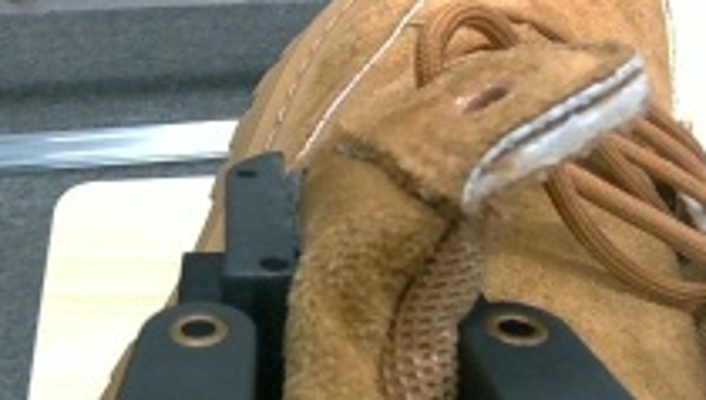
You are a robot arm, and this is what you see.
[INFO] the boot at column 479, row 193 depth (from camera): 0.078 m
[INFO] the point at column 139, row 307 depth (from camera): 0.425 m
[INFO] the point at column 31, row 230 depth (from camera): 1.181 m
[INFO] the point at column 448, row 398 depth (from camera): 0.074 m
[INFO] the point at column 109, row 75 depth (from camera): 1.429 m
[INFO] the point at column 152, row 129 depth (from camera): 1.326 m
